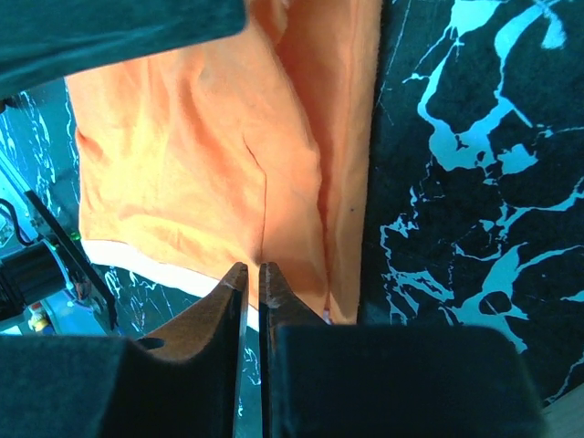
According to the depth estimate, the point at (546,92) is 8.5 centimetres from the camera.
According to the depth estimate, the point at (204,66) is 13.3 centimetres from the camera.
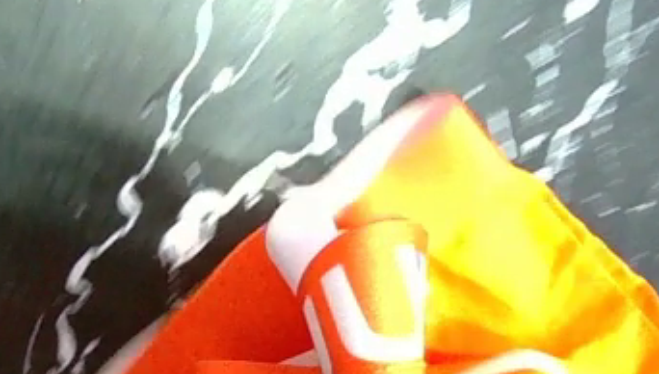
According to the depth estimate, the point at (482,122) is 24.8 centimetres from the camera.
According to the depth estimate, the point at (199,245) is 21.8 centimetres from the camera.
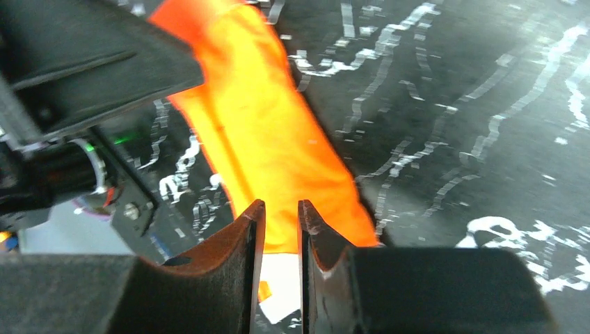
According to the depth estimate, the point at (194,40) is 18.9 centimetres from the camera.
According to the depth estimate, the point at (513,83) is 13.8 centimetres from the camera.
